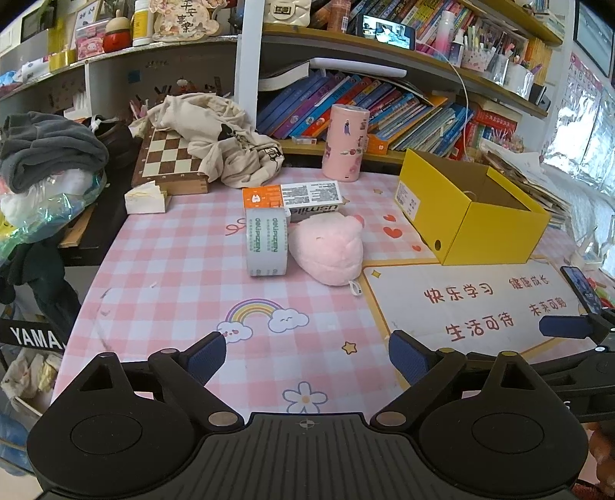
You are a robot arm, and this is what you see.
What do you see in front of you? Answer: I see a pink checked table with a plush toy, small cartons, a chequered board with cloth on it and a yellow box, with shelves full of books behind and black gripper jaws in the foreground.
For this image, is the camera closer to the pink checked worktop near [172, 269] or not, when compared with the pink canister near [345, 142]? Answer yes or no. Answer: Yes
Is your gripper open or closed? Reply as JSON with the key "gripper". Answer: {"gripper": "open"}
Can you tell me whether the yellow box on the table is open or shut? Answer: It is open
